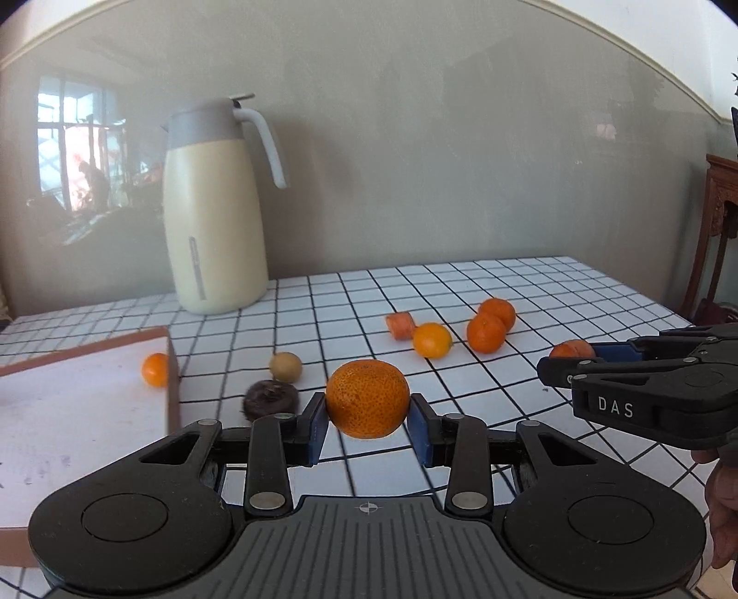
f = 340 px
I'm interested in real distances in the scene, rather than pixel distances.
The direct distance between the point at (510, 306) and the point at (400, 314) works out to 12.1cm.
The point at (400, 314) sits 35.6cm from the camera.
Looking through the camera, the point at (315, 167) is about 50.1cm away.
